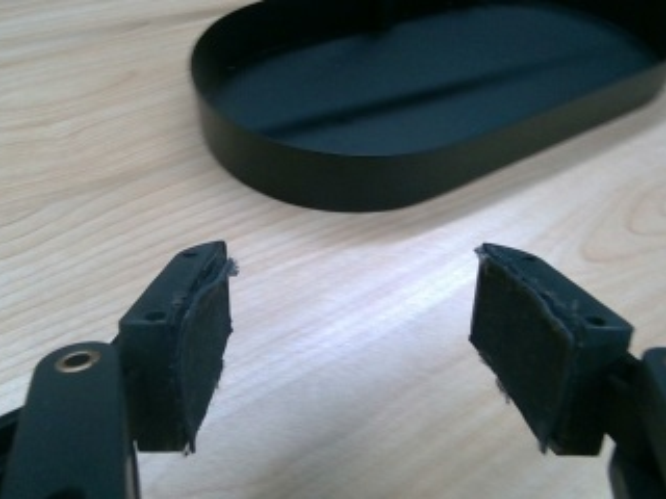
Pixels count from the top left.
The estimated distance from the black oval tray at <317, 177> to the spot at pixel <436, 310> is seven centimetres.
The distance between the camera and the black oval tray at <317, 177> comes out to eighteen centimetres.
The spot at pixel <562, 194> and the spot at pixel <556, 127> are three centimetres apart.
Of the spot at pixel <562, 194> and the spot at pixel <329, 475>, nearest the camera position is the spot at pixel <329, 475>.
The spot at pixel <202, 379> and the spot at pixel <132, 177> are fifteen centimetres apart.
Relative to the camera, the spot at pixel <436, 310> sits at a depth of seventeen centimetres.
